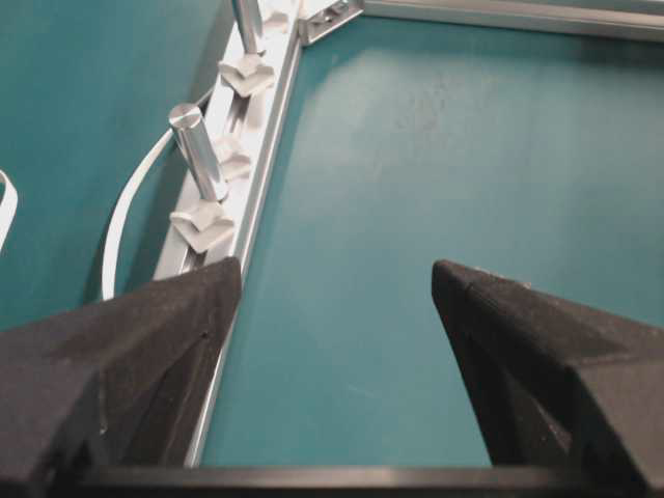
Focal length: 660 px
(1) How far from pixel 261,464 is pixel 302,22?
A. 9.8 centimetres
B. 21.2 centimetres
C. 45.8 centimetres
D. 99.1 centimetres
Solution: B
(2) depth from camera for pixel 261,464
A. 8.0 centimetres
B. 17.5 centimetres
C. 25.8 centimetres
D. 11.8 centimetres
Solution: C
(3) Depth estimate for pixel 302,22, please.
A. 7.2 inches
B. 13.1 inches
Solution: B
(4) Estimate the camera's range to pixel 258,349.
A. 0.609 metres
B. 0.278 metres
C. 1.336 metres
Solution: B
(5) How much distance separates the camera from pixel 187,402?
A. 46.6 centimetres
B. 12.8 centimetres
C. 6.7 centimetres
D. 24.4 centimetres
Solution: B
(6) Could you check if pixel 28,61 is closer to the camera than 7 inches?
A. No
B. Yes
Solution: A
